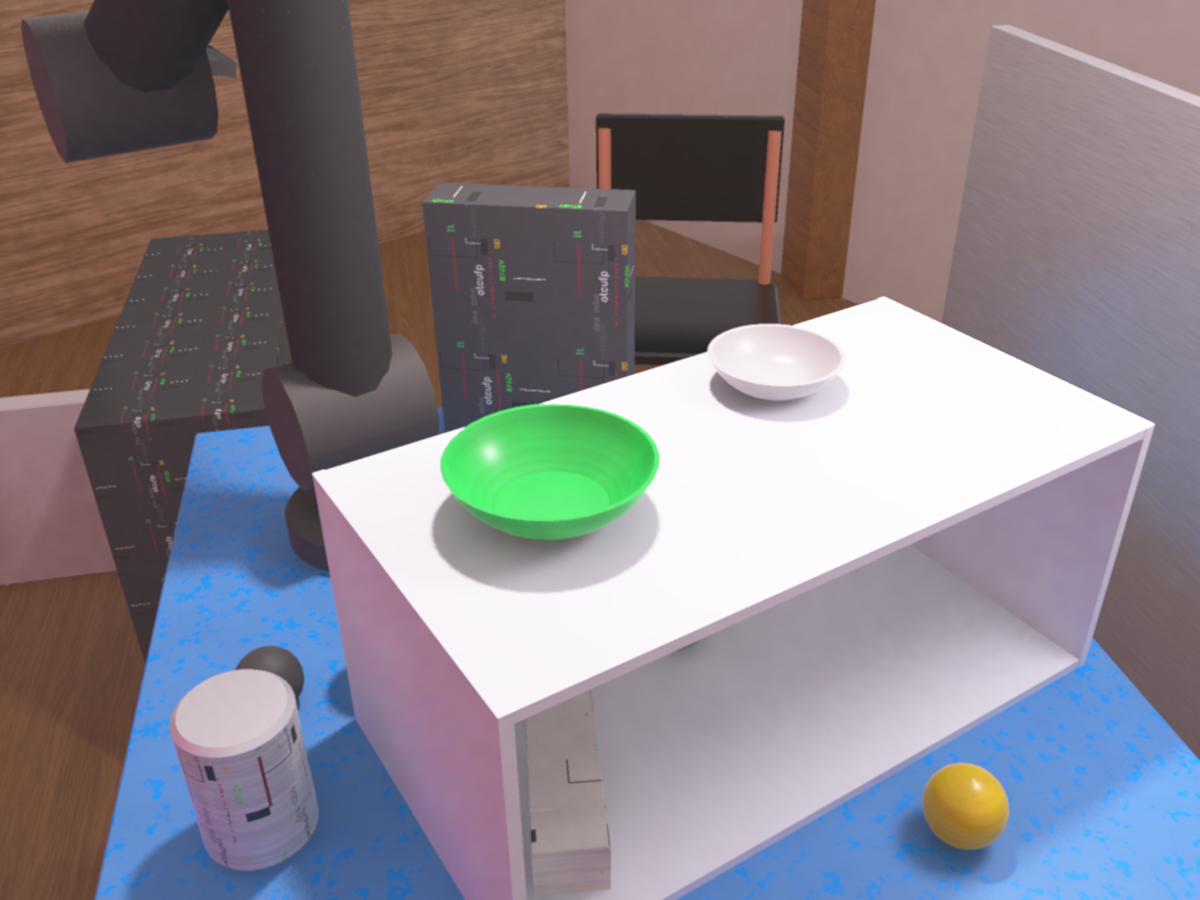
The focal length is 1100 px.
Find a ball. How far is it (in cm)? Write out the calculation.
Pixel: (965, 806)
Edge pixels: (923, 806), (1008, 806)
Size in the image = 1008 - 923 = 85 px
Actual size: about 5.1 cm
Distance = focal length * actual size / size in the image = 1100 * 5.1 / 85 = 66.0 cm
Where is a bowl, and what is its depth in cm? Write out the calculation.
Pixel: (776, 360)
Edge pixels: (712, 362), (844, 362)
Size in the image = 844 - 712 = 132 px
Actual size: about 9.3 cm
Distance = focal length * actual size / size in the image = 1100 * 9.3 / 132 = 77.5 cm
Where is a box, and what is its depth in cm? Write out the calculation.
Pixel: (528, 293)
Edge pixels: (433, 308), (634, 308)
Size in the image = 634 - 433 = 201 px
Actual size: about 19.6 cm
Distance = focal length * actual size / size in the image = 1100 * 19.6 / 201 = 107.3 cm
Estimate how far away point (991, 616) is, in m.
0.893
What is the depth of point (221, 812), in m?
0.670
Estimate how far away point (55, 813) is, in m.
1.883
